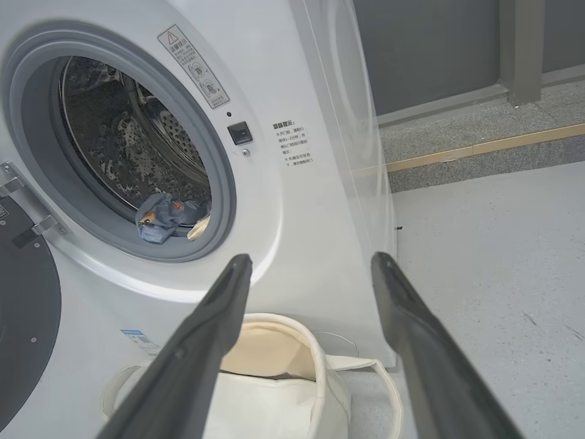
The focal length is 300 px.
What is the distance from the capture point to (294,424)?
1.517 feet

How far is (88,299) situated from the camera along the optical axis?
0.67m

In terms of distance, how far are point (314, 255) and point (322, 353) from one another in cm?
13.3

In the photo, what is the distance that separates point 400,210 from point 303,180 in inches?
28.55

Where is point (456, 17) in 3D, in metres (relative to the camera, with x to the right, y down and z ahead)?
(0.592, -0.733, 1.085)

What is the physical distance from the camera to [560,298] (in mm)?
549

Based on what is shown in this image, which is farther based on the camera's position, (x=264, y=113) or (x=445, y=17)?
(x=445, y=17)

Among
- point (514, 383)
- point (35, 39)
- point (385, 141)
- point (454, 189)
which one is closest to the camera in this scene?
point (35, 39)

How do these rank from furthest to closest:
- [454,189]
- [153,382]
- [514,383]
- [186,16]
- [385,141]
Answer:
1. [385,141]
2. [454,189]
3. [514,383]
4. [186,16]
5. [153,382]

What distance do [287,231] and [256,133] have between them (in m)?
0.13

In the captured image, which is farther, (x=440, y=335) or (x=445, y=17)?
(x=445, y=17)

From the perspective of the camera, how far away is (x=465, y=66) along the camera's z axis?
1.16 meters

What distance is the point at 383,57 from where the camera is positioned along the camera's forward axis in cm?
122.1

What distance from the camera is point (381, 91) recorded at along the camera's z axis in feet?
4.25

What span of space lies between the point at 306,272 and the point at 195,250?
194mm

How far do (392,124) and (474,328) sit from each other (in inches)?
38.45

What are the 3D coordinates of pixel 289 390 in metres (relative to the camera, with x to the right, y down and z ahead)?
(-0.007, 0.308, 0.518)

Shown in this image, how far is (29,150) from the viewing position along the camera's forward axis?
1.545ft

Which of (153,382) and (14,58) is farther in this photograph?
(14,58)

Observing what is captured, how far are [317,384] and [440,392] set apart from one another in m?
0.34

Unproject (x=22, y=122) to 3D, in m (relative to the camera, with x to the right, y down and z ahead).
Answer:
(-0.378, -0.136, 0.442)

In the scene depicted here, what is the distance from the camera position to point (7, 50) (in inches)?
15.05

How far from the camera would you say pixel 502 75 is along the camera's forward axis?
1.11m
